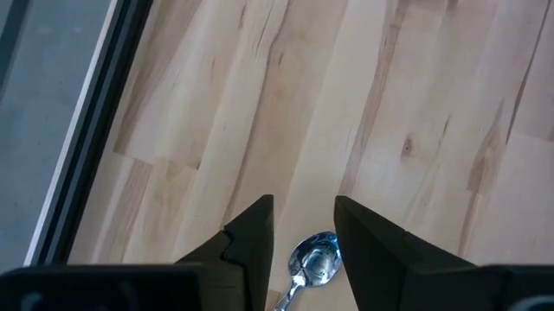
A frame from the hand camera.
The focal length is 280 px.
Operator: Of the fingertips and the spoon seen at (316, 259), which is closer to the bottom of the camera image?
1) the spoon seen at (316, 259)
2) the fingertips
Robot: 1) the spoon seen at (316, 259)
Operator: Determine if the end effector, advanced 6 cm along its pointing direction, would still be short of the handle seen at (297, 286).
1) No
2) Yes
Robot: 2) Yes
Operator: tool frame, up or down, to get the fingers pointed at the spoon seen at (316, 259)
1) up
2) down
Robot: 2) down
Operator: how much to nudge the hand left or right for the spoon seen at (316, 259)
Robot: Right by 2.0 cm.
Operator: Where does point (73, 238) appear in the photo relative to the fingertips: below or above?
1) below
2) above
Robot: 1) below
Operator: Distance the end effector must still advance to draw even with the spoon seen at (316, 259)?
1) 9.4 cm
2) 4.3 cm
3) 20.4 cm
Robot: 1) 9.4 cm
